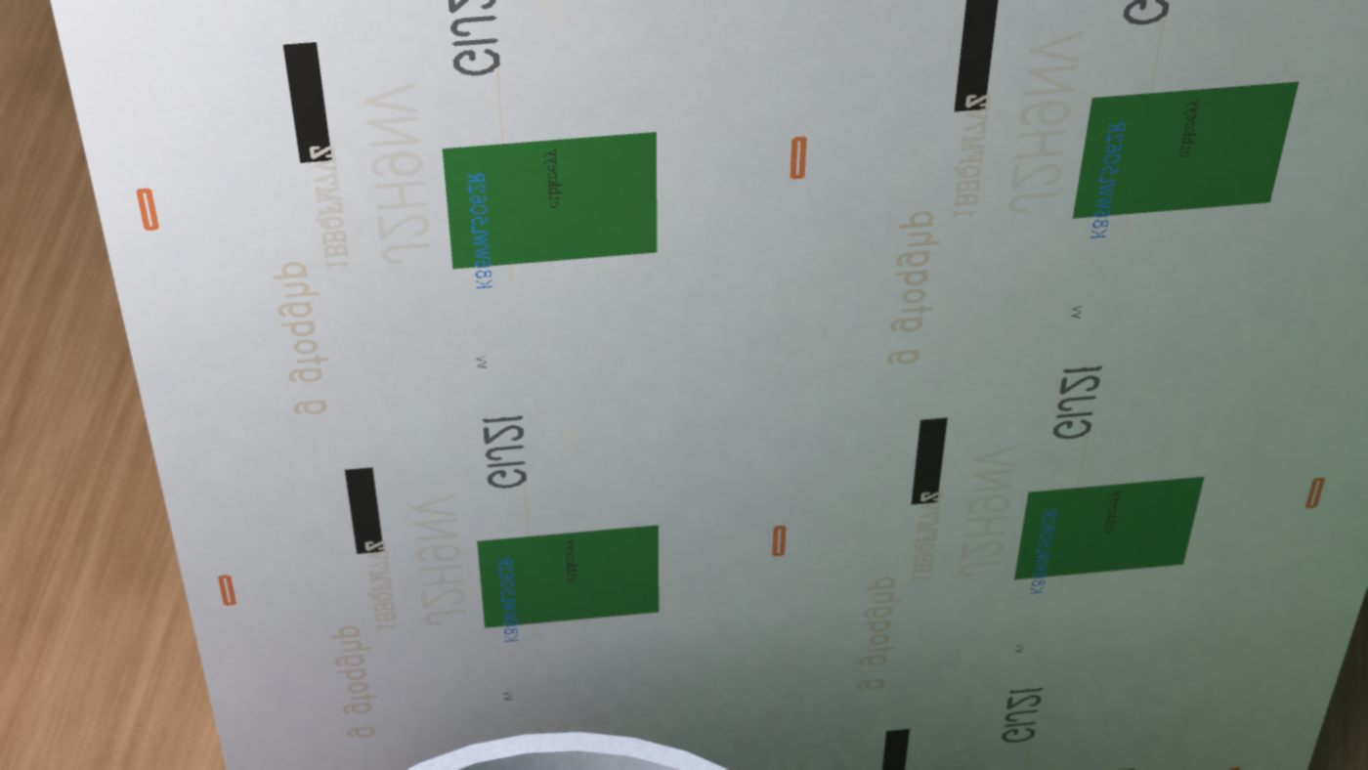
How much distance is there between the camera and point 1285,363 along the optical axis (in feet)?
1.259

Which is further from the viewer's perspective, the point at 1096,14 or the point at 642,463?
the point at 642,463

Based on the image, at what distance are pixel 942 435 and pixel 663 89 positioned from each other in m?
0.080

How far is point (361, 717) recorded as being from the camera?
1.394 feet

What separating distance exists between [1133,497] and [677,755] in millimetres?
76

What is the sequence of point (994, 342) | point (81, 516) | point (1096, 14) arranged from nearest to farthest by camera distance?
point (1096, 14)
point (994, 342)
point (81, 516)

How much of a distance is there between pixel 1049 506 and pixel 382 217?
114 mm

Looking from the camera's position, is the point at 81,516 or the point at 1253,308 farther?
the point at 81,516

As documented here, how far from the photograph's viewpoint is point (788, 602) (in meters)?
0.414

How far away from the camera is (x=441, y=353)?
0.362 m

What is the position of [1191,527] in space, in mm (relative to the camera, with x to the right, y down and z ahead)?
(74, 21, 411)

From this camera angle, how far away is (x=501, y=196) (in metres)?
0.341

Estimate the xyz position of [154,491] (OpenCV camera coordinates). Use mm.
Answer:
(-98, 20, 525)

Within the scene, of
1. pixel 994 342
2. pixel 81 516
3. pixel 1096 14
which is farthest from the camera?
pixel 81 516

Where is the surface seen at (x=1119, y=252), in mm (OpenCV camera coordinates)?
(56, -17, 362)

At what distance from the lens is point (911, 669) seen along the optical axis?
43.2 centimetres

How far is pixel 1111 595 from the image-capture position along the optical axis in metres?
0.422

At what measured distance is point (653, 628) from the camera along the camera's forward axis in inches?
16.35

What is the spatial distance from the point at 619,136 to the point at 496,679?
0.115 m

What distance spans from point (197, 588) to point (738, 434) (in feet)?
0.261

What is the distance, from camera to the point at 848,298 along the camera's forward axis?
1.191 feet

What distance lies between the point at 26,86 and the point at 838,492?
266 mm
